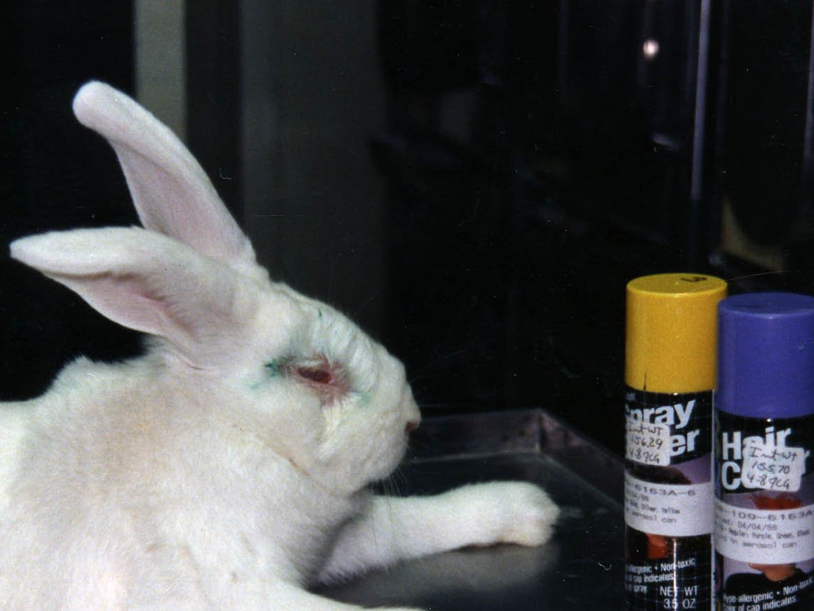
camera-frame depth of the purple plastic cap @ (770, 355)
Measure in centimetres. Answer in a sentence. Along the camera's viewing axis, the purple plastic cap @ (770, 355) is 87.7 cm out.
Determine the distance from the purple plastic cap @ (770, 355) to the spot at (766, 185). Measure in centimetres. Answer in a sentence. From the purple plastic cap @ (770, 355) to the spot at (766, 185) it is 12.3 cm.
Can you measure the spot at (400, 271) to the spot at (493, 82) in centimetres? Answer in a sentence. The estimated distance from the spot at (493, 82) to the spot at (400, 271) is 10.1 cm.
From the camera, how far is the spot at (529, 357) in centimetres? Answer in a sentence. The estimated depth of the spot at (529, 357) from the camera is 120.3 cm.
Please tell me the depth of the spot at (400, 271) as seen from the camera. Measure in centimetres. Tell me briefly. The depth at the spot at (400, 271) is 115.7 cm.
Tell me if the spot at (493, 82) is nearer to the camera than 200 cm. yes
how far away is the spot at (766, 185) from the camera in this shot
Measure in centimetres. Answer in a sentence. From the viewpoint of this photo, the spot at (766, 185) is 97.6 cm away.
